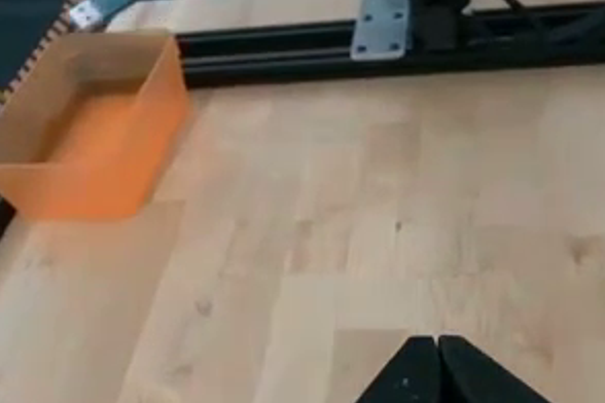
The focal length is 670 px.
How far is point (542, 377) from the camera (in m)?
0.403
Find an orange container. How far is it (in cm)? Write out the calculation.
Pixel: (75, 124)
Endpoints: (27, 217), (162, 33)
Span in the image = sqrt((162 - 27)^2 + (217 - 33)^2) = 228 px
Real span: about 20.3 cm
Depth = focal length * real span / span in the image = 670 * 20.3 / 228 = 59.7 cm
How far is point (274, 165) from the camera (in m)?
0.563
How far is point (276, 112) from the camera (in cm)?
61.1
